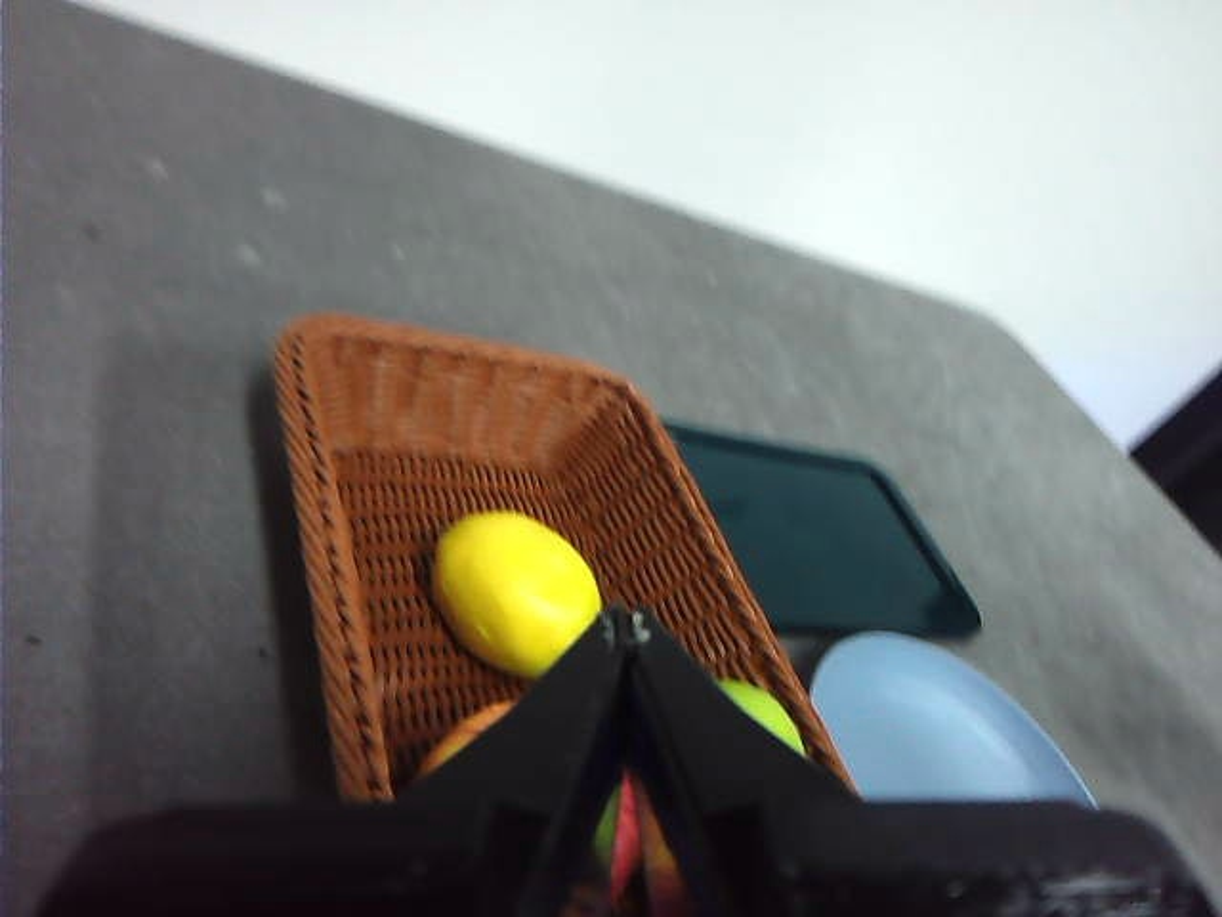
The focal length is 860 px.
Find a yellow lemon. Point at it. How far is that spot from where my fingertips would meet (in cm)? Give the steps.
Where the fingertips would meet: at (632, 668), depth ≈ 12.3 cm
Yellow lemon: at (512, 591), depth ≈ 33.0 cm
Forward = object depth - fingertip depth = 33.0 - 12.3 = 20.7 cm
Right of the fingertips ≈ -4.4 cm
Down from the fingertips ≈ 2.1 cm
Total distance = √(forward² + right² + down²) = √(20.7² + (-4.4)² + 2.1²) = 21.3 cm
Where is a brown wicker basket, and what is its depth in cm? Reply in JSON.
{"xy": [392, 430], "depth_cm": 41.7}
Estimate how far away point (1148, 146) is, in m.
1.034
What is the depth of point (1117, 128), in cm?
99.9
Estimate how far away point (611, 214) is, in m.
0.789
